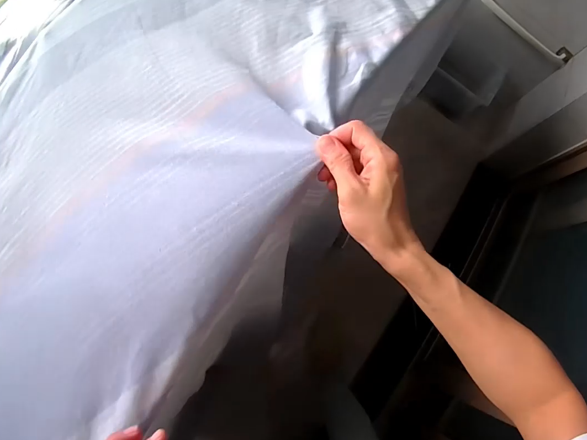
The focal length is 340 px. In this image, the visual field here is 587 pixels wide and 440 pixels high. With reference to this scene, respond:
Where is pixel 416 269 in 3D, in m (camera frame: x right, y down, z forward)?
(0.098, 0.040, 0.258)

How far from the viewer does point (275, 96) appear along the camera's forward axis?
357mm

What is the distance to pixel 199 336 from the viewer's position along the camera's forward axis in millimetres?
288

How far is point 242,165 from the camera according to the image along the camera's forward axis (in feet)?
0.98

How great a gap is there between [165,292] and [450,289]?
0.798 feet

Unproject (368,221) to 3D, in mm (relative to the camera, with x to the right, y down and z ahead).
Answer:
(58, 1, 261)

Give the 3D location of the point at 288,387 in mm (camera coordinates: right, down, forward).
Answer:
(-35, 594, 1116)

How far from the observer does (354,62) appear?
35.8cm

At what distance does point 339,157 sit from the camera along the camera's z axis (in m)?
0.28

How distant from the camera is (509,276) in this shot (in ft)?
2.96

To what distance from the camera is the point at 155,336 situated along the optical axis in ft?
0.90

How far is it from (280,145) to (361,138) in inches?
2.87

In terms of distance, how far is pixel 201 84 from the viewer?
327 mm

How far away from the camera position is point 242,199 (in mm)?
293
